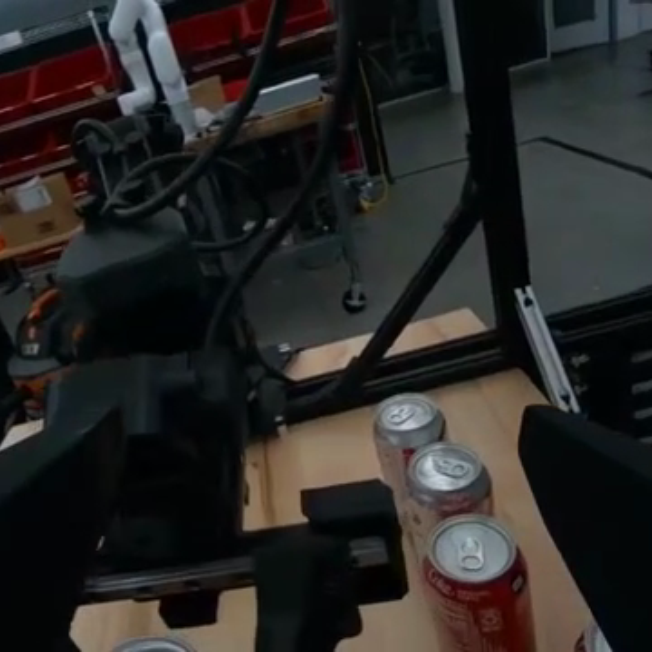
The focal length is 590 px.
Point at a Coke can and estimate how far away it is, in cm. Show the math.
Location: (410, 419)
Edge pixels: (381, 467), (426, 397)
Span in pixels = √((426 - 381)² + (467 - 397)²) = 83 px
Physical span ≈ 7.3 cm
Distance = focal length · physical span / span in pixels = 590 · 7.3 / 83 = 51.9 cm
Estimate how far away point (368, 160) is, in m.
3.924
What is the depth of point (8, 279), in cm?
353.3
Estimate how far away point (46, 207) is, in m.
2.518
